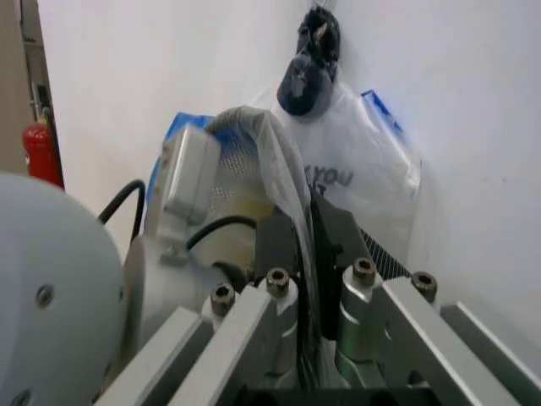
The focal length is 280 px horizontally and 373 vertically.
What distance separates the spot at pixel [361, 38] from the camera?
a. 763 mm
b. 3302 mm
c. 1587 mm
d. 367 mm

d

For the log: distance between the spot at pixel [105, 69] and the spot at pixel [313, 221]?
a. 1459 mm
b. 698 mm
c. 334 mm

b

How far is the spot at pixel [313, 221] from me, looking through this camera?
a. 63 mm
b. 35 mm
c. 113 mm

c

